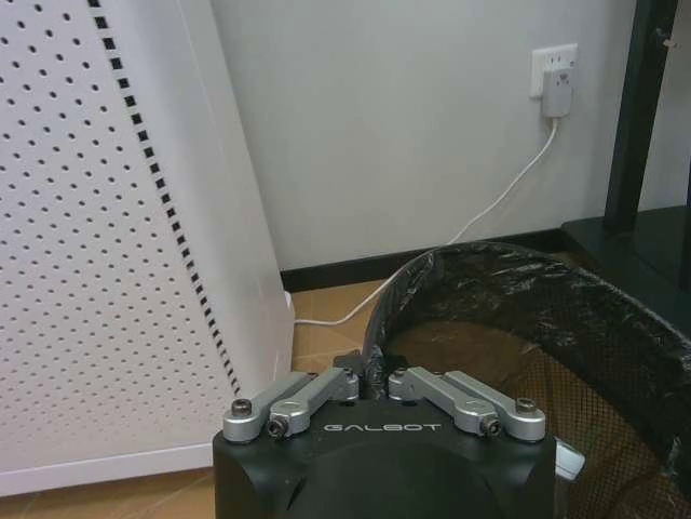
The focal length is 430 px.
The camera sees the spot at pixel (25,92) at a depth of 329 millimetres.
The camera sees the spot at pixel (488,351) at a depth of 316 millimetres.
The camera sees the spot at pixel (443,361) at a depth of 316 millimetres.
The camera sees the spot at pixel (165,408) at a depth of 491 millimetres.
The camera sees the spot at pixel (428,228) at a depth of 944 millimetres.
